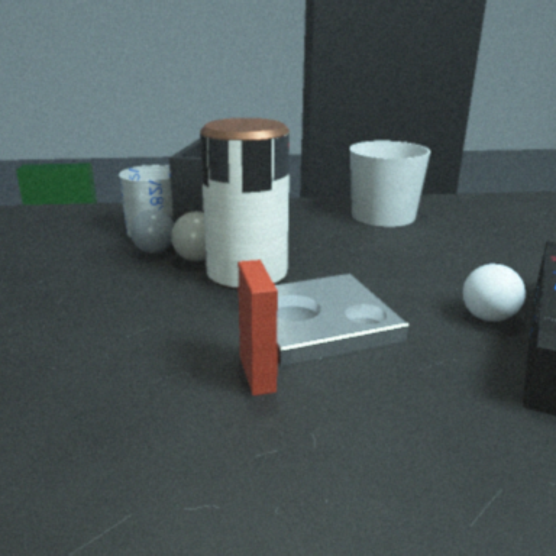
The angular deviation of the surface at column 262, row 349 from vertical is 0 deg.
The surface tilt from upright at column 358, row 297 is 88 deg.
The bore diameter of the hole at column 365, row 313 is 2.8cm.
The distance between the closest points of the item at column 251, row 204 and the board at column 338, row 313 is 1.7cm.
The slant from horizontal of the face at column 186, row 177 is 90 deg.
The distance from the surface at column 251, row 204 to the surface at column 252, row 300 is 12.9cm.
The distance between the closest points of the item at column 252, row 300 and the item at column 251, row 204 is 8.6cm.
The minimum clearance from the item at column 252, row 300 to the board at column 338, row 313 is 0.7cm.
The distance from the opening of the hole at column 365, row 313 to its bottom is 1.1cm.
